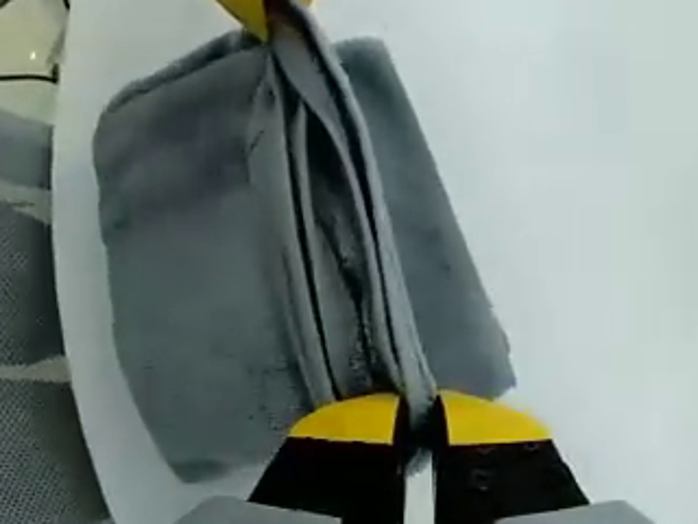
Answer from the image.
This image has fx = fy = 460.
<question>From the camera, how far is the surface at (x=432, y=311)?</question>
<answer>19.8 cm</answer>
<question>Give me the depth of the surface at (x=118, y=372).</question>
<answer>23.7 cm</answer>
<question>Looking at this photo, what's the depth of the surface at (x=635, y=138)?</question>
<answer>20.9 cm</answer>
<question>Taking the surface at (x=459, y=376) as the reference, how far behind it is the surface at (x=90, y=341) in depth?</question>
<answer>5.0 cm</answer>
<question>How far is the surface at (x=73, y=84) from where the picture was taken?</question>
<answer>27.3 cm</answer>
